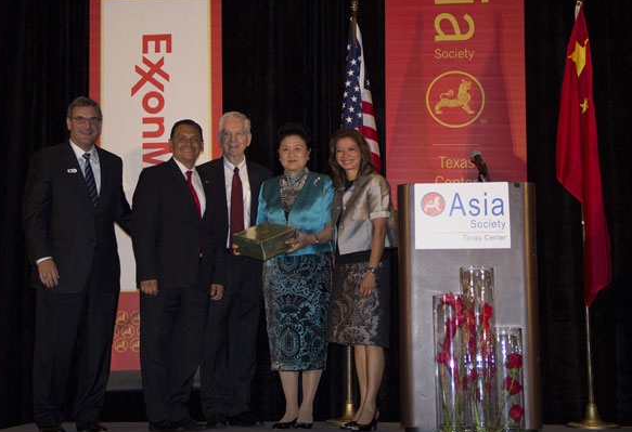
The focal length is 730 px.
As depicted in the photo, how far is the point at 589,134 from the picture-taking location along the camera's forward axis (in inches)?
181

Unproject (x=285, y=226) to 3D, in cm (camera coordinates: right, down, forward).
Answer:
(-16, 6, 395)

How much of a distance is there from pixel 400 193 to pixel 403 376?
84 cm

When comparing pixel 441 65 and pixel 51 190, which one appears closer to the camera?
pixel 51 190

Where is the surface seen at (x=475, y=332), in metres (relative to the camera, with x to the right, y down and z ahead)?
(0.66, 0.48, 3.01)

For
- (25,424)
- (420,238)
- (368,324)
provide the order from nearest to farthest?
1. (420,238)
2. (368,324)
3. (25,424)

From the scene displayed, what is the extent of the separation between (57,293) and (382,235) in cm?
181

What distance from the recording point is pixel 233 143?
439 cm

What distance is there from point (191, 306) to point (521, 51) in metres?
2.78

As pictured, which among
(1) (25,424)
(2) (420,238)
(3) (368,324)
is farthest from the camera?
(1) (25,424)

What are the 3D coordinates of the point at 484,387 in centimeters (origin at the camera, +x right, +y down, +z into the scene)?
(69, 70, 299)

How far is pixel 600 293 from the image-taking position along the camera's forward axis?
4.78 metres

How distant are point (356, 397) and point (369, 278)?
1270 mm

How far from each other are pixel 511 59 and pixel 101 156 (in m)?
2.75

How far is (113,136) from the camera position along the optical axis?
5.12 metres

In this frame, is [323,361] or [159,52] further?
[159,52]

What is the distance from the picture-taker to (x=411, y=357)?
328cm

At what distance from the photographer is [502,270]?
128 inches

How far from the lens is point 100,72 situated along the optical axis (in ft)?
17.0

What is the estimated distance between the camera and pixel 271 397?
490cm

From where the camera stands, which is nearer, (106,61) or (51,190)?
(51,190)

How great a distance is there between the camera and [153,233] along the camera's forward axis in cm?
404

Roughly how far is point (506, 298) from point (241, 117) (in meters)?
2.02
